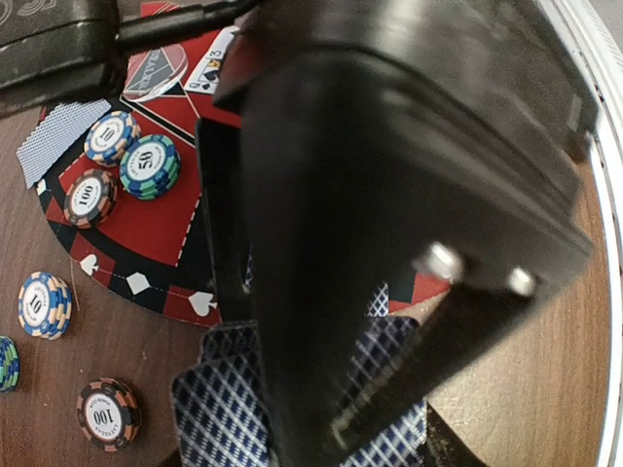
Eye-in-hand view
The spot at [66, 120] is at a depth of 20.4 cm.
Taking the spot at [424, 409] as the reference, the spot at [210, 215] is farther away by 4.0 cm.
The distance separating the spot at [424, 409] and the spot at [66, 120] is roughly 30.7 cm.
